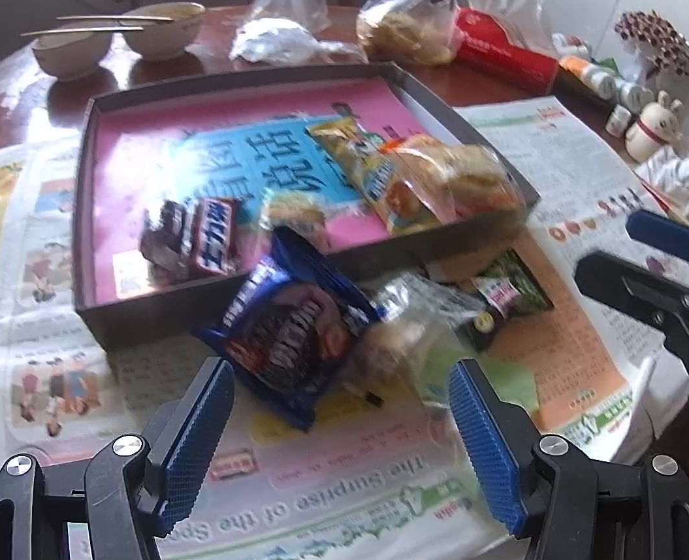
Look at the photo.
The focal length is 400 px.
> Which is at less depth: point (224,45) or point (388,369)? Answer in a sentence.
Between point (388,369) and point (224,45), the nearer to the camera turns out to be point (388,369).
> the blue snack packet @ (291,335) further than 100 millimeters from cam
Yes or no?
yes
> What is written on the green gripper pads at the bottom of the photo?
The pads are blue, with no visible writing.
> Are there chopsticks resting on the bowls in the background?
Yes, chopsticks are resting across the bowls.
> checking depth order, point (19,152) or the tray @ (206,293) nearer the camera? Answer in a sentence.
Between the tray @ (206,293) and point (19,152), the nearer to the camera turns out to be the tray @ (206,293).
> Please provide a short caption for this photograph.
Packaged snacks in and around a shallow box
